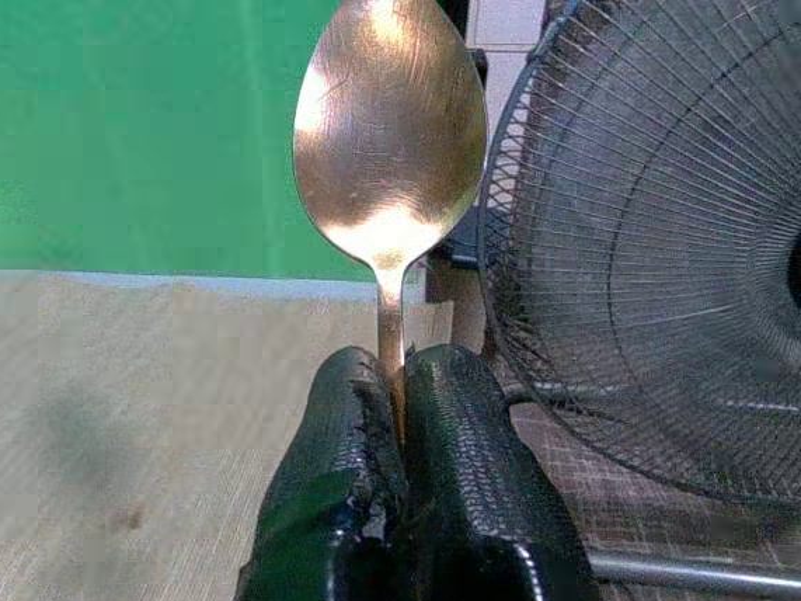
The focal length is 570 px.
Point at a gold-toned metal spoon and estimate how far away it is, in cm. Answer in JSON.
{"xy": [390, 113], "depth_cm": 11.4}
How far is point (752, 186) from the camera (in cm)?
33.9
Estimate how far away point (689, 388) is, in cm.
41.6
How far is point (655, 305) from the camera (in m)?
0.397
